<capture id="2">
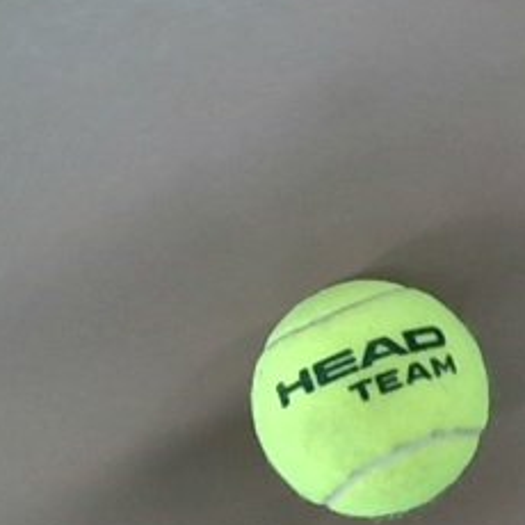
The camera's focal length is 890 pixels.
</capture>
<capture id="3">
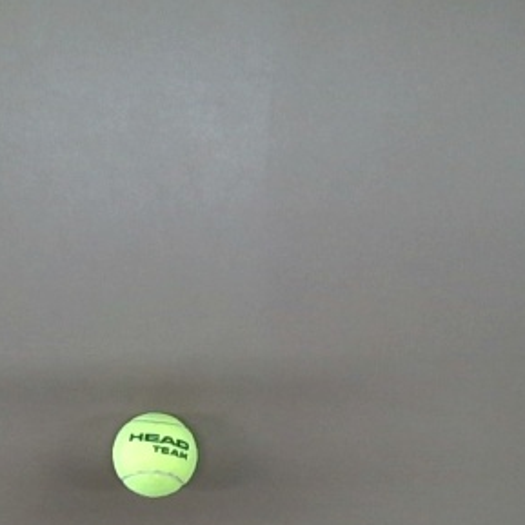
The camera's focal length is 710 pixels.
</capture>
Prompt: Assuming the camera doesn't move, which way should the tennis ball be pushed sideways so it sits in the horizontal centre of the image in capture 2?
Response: Left.

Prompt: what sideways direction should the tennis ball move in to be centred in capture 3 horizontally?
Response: Right.

